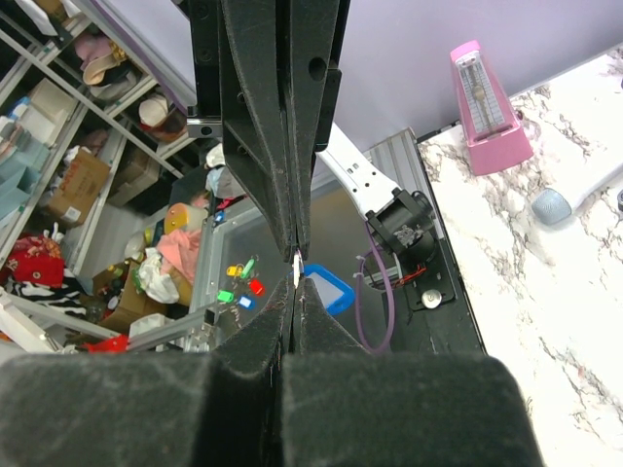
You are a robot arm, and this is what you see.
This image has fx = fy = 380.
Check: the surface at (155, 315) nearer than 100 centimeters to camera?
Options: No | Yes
No
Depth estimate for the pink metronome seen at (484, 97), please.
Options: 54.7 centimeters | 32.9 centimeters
54.7 centimeters
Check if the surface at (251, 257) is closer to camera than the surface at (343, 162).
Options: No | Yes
No
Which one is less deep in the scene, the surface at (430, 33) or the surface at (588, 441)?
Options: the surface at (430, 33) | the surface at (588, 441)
the surface at (588, 441)
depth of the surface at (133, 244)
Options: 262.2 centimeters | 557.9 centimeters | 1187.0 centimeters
262.2 centimeters
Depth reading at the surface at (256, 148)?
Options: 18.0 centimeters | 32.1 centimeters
18.0 centimeters
